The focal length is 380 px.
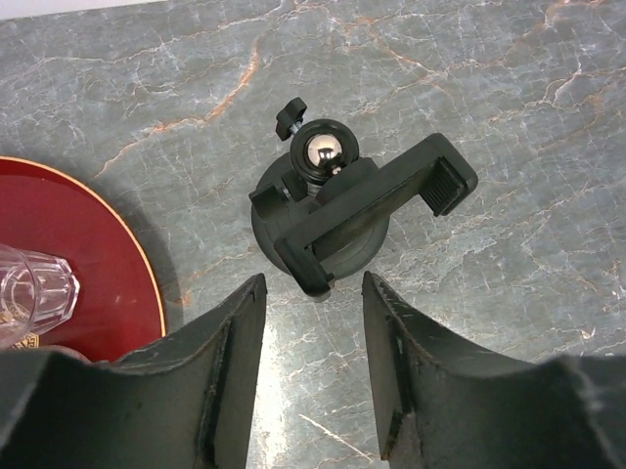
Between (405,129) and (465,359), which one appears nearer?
(465,359)

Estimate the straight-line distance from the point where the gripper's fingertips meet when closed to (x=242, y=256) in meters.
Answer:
0.18

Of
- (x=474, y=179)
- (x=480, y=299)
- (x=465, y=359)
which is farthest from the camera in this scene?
(x=480, y=299)

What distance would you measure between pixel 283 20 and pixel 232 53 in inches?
2.11

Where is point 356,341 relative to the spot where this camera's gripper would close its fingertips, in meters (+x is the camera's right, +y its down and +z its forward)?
(0.032, 0.068, 0.163)

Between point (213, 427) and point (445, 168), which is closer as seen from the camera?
point (213, 427)

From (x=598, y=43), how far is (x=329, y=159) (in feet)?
1.08

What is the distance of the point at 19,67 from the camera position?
13.22 inches

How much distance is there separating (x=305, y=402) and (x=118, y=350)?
15.9cm

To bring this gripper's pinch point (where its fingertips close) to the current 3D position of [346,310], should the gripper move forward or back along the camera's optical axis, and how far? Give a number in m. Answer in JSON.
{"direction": "forward", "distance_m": 0.165}

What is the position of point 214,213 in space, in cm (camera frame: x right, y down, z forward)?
(-8.8, -1.9, 32.2)

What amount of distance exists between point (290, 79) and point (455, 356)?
306mm

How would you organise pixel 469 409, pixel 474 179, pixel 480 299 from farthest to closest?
pixel 480 299, pixel 474 179, pixel 469 409

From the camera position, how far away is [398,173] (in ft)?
0.43

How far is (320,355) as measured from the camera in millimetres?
312

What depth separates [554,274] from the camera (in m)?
0.31

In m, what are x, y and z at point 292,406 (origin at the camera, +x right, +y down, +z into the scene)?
(-0.021, 0.139, 0.309)

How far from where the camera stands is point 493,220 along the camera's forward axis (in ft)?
1.04

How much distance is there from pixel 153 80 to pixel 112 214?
0.403ft

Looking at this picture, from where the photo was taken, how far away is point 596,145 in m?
0.32

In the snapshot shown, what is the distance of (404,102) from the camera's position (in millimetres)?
327

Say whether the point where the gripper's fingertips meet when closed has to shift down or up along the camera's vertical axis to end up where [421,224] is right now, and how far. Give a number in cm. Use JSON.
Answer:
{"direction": "up", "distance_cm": 2.8}

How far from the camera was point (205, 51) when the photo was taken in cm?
33.4

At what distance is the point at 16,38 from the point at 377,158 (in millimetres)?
337

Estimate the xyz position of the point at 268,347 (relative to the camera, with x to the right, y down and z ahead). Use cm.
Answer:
(-4.1, 9.1, 31.3)

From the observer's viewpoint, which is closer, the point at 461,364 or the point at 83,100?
the point at 461,364

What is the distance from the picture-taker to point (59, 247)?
320 mm
